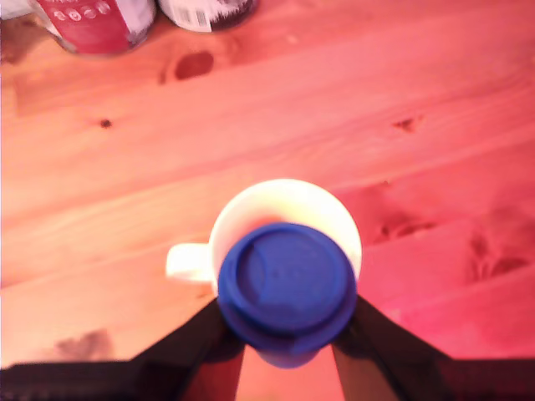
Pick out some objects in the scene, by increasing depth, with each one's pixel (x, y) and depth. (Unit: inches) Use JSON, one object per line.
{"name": "white mug", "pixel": [290, 200], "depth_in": 8.7}
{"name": "red and white can", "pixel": [82, 27], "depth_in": 11.6}

